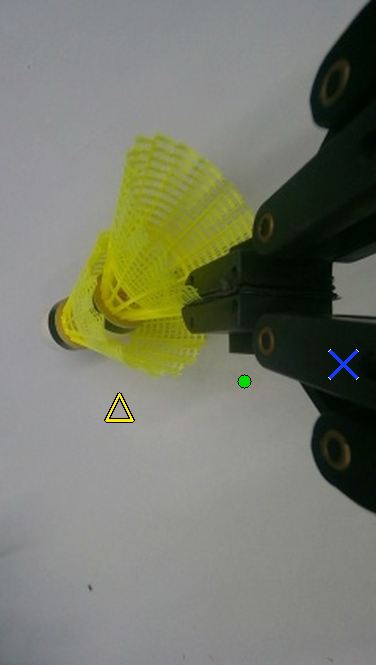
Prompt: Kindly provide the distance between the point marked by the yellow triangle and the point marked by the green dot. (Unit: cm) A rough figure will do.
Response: 7 centimeters.

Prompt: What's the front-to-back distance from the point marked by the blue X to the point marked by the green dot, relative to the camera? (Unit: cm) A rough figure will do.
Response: 10 centimeters.

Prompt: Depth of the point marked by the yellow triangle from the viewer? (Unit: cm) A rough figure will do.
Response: 18 centimeters.

